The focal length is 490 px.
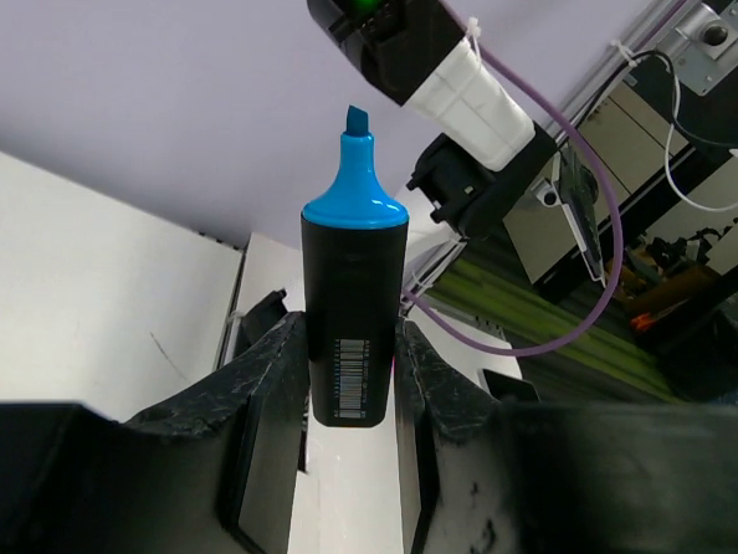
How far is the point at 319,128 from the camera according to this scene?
0.709 meters

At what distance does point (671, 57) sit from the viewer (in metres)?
0.637

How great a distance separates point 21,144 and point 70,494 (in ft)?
2.787

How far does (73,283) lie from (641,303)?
4.404 metres

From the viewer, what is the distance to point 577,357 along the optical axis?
309.8cm

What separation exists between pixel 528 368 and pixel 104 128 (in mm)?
2465

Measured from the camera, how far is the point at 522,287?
3349 mm

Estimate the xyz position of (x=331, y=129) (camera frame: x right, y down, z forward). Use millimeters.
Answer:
(-55, -215, 712)

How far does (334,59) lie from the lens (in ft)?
2.118

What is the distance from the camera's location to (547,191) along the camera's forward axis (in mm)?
831

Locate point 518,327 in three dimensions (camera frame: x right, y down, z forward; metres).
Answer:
(0.897, 0.301, 2.921)

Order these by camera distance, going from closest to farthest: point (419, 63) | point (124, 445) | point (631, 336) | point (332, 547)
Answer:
point (124, 445)
point (332, 547)
point (419, 63)
point (631, 336)

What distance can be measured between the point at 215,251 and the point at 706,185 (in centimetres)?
351.6

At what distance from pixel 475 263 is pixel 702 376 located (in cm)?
197.1

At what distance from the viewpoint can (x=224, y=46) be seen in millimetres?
628

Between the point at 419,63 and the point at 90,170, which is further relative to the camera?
the point at 90,170

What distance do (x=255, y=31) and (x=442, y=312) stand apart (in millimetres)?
624

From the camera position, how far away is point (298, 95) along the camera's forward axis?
0.674 metres

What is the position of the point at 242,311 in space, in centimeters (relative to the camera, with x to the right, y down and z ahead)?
(-18.2, 4.9, 70.6)

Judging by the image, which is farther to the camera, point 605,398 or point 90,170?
point 605,398

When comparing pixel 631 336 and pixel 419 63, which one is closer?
pixel 419 63

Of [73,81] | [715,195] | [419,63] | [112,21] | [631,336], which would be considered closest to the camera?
[419,63]

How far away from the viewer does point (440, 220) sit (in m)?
0.484
